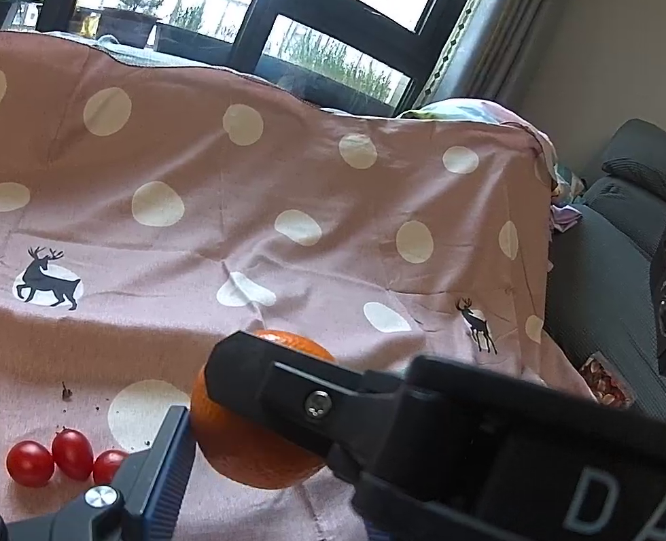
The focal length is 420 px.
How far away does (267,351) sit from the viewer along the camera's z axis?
0.090m

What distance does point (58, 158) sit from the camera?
44.3 centimetres

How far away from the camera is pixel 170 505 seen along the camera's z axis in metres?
0.076

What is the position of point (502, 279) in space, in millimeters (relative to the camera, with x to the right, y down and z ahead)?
(296, 10, 684)

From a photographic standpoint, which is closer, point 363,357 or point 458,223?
point 363,357

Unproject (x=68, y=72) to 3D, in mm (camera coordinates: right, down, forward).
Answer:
(-338, -279, 431)

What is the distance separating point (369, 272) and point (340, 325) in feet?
0.518

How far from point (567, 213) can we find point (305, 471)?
0.982 metres

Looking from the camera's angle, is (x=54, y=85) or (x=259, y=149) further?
(x=259, y=149)

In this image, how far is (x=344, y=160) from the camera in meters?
0.661

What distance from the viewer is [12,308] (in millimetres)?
229

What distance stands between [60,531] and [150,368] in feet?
0.813

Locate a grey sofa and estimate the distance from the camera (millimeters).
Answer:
(614, 276), 752 millimeters

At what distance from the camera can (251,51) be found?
111.8 centimetres

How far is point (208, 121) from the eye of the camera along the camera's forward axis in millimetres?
548

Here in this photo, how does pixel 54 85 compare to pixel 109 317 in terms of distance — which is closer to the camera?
pixel 109 317

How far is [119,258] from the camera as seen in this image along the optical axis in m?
0.389

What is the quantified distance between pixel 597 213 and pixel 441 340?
2.167 feet
